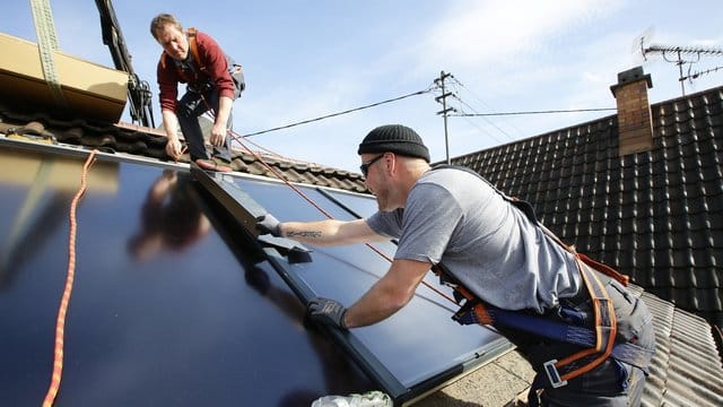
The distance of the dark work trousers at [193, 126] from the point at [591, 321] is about 7.8 ft.
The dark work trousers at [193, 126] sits 9.2 ft from the camera.
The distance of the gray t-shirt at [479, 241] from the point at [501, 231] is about 0.3 ft.
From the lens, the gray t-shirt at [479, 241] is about 4.8 ft away.
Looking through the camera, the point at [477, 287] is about 4.9 ft away.
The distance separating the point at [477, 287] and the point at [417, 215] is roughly 1.0 ft.
